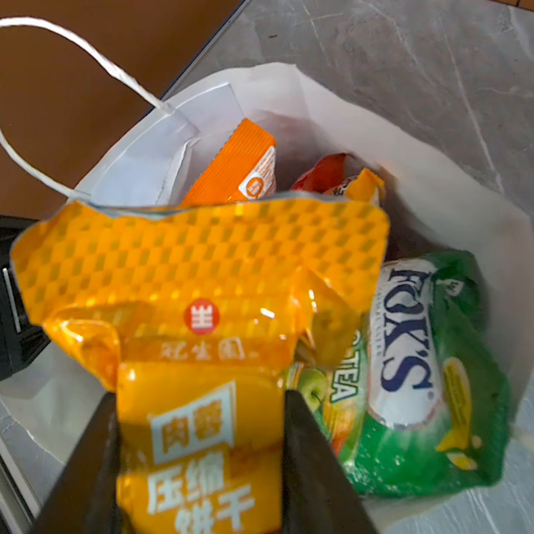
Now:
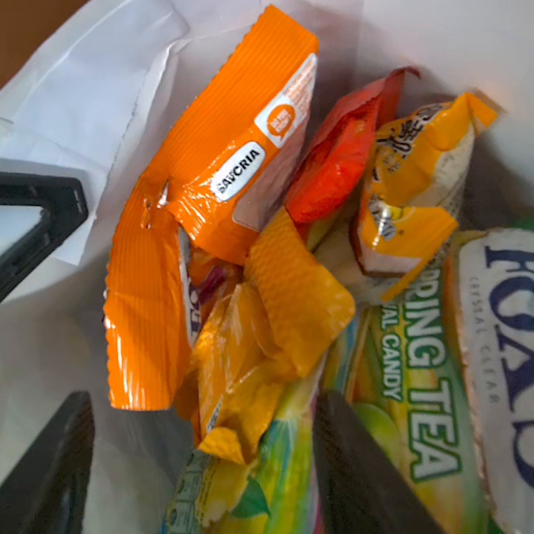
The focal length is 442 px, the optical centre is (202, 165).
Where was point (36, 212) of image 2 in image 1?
hidden
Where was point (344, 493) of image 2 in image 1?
on the gripper
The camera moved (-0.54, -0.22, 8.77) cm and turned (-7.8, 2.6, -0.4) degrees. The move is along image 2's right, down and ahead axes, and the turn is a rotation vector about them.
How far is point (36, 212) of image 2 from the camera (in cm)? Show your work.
Same point in image 1: hidden, so can't triangulate
Estimated depth ≈ 15.3 cm
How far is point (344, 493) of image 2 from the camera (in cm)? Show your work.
Same point in image 1: it moves with the camera, so can't triangulate
Estimated depth ≈ 7.8 cm
